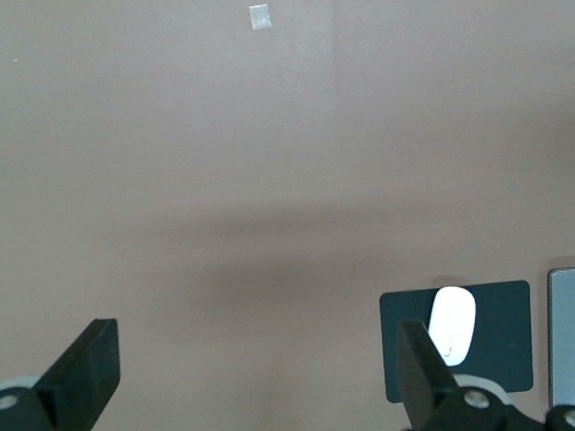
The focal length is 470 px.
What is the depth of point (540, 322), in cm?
65.2
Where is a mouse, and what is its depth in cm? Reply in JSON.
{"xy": [453, 311], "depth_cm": 64.0}
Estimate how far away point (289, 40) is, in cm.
60.9
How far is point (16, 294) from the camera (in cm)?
64.9
